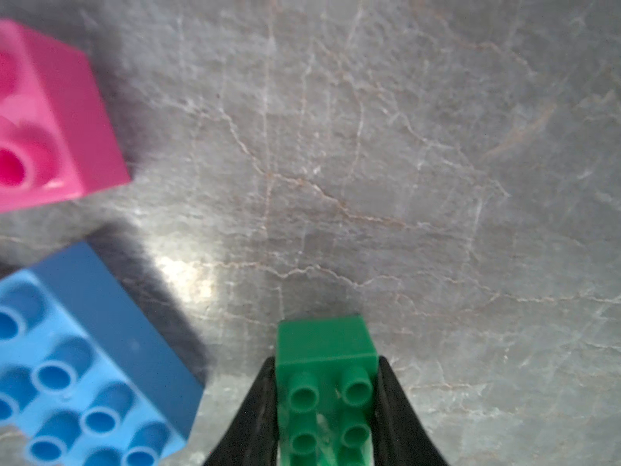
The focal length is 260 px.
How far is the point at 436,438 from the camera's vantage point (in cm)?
12.3

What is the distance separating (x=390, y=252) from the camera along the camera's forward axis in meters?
0.09

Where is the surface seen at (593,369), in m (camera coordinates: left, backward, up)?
(-0.137, -0.121, -0.062)

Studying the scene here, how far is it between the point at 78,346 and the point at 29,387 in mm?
16

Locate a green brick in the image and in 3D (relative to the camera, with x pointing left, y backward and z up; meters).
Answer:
(326, 387), at (-0.005, -0.082, -0.045)

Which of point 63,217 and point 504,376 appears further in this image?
point 504,376

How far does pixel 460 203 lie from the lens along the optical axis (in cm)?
8.9

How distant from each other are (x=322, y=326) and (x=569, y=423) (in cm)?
14.8

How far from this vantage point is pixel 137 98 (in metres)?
0.07

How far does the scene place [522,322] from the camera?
10.8 cm

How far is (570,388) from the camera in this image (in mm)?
123

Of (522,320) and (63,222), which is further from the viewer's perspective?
(522,320)

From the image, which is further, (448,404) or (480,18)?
(448,404)

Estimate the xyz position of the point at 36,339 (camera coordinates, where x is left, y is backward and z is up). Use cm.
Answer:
(6.7, -6.8, -2.4)

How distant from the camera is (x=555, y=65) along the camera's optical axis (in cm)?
7.8

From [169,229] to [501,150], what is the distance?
0.11 metres

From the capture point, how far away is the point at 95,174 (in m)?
0.06

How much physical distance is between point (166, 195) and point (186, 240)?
14 mm
